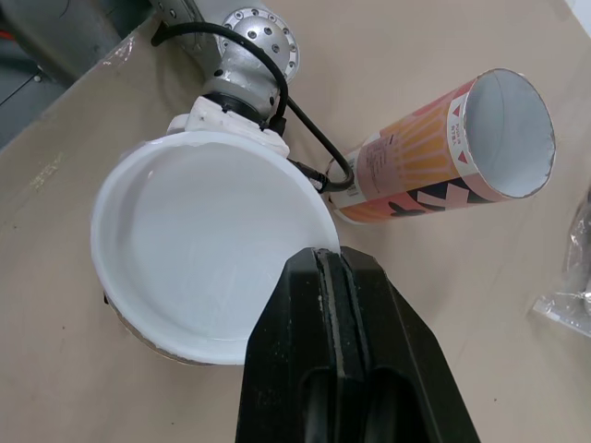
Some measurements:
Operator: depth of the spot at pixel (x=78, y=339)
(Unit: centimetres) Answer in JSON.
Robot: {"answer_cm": 21.8}
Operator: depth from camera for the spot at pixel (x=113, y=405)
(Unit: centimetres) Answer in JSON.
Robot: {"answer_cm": 22.3}
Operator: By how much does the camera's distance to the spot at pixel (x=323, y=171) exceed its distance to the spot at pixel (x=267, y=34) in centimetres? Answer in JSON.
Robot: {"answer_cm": 6.9}
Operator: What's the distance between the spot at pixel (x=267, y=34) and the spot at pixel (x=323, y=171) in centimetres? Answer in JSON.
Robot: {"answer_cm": 11.0}
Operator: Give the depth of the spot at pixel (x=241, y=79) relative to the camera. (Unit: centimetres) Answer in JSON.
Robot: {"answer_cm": 21.5}
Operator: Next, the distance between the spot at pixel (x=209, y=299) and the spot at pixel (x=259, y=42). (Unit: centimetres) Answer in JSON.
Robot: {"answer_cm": 17.3}
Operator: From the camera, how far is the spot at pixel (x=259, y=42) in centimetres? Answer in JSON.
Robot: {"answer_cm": 22.0}
